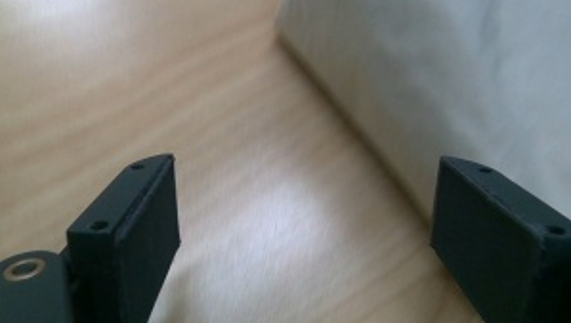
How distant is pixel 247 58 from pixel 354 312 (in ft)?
0.368

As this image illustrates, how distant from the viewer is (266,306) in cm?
12.3

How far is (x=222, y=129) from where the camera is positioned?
15.7cm

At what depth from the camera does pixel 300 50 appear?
178mm

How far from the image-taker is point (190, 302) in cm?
12.1

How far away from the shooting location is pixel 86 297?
6.8cm

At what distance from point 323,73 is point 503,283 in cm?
11.4

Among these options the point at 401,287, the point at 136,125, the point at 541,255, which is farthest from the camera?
the point at 136,125

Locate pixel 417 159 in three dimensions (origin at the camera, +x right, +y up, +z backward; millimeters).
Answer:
(46, 1, -146)

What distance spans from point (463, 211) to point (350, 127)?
7.9cm

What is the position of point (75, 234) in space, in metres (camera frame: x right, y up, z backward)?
(-0.034, -0.012, -0.066)

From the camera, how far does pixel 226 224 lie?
136 mm

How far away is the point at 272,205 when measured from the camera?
142mm

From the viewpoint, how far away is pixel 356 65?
15.7 cm

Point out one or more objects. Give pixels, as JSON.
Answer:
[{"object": "garment", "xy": [516, 52]}]

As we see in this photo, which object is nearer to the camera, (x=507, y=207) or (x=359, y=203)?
(x=507, y=207)

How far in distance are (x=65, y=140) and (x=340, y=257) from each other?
105mm

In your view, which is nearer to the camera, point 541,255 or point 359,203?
point 541,255
